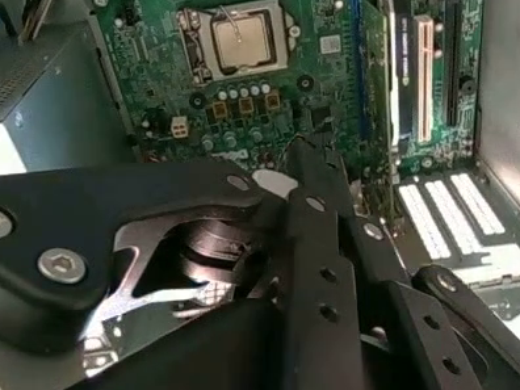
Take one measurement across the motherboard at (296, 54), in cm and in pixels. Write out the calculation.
True size ≈ 24.9 cm
Edges: (107, 54), (478, 54)
Size in pixels = 478 - 107 = 371 px
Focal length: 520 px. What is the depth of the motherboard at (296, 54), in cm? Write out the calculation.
Distance from the camera = focal length * true size / size in pixels = 520 * 24.9 / 371 = 34.9 cm
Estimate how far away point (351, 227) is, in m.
0.124
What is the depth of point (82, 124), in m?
0.297
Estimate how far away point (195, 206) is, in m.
0.104
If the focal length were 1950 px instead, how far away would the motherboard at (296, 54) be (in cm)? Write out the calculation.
Distance from the camera = focal length * true size / size in pixels = 1950 * 24.9 / 371 = 130.9 cm
